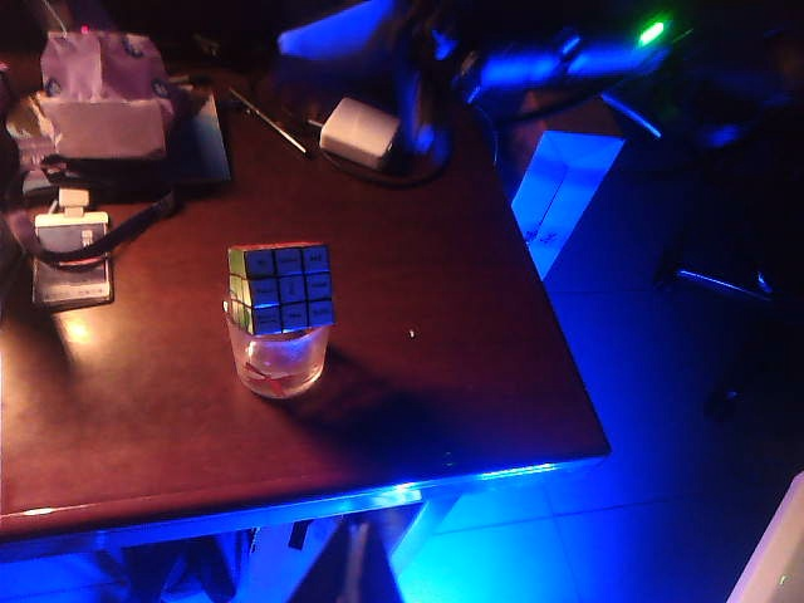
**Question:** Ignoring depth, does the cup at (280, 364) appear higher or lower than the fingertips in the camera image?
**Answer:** In the camera image, the cup at (280, 364) appears higher than the fingertips.

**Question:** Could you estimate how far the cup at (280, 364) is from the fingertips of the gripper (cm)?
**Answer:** I'd put it at 35.7 cm.

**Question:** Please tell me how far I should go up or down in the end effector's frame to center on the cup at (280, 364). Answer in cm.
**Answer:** The gripper should go 17.5 cm down.

